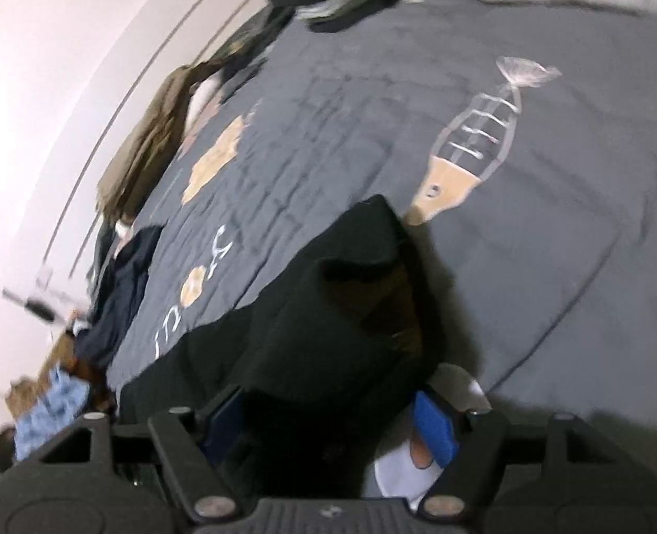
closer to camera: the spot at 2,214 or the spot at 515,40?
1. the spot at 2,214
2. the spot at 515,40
2.

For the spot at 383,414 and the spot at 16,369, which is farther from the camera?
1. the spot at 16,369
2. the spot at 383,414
1.

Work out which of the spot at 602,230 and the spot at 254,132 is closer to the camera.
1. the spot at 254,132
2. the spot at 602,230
2.

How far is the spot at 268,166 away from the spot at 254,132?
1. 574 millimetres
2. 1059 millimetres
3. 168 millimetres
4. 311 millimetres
3.

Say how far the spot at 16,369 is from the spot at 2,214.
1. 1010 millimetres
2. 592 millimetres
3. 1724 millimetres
1.

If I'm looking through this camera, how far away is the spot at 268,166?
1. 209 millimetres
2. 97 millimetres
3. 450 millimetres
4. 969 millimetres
3.

